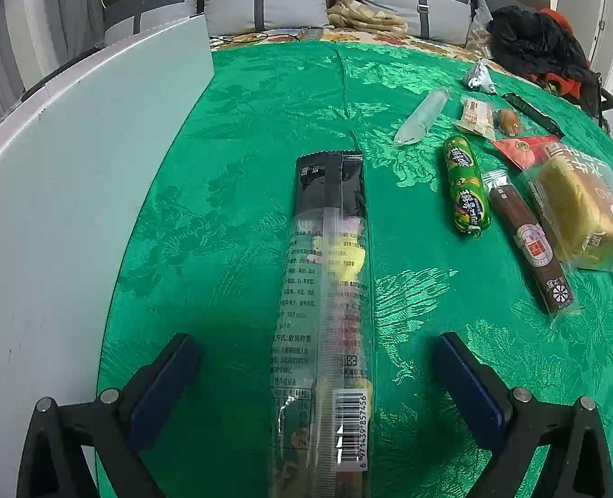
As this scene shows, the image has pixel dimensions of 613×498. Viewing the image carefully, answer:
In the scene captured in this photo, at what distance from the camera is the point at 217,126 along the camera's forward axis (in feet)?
0.728

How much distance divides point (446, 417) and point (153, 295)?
149mm

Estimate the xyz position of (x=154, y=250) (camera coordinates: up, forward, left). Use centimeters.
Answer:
(0.0, 14.4, 8.8)

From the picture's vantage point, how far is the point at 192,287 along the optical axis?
0.129 meters

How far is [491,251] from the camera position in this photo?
0.135 m

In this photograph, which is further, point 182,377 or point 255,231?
point 255,231

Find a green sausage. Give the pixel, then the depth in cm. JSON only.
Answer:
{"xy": [465, 185], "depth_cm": 14.0}

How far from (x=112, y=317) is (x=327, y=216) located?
0.420ft

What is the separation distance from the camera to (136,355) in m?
0.107

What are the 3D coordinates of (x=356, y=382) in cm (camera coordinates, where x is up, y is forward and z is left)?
(-4.9, 9.2, -1.8)

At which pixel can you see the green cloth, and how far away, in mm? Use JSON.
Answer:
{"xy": [243, 127], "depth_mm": 218}

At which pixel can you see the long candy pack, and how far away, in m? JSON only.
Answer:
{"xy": [326, 307], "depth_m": 0.111}

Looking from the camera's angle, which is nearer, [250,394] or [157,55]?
[250,394]

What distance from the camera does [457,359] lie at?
8.3cm

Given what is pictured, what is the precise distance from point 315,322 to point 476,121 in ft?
0.765

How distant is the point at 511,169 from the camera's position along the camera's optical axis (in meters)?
0.183

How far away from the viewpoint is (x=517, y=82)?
390 mm

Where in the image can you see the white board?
(63, 194)

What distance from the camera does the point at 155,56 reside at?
155 millimetres

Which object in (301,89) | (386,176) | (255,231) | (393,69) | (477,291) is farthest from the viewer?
(393,69)
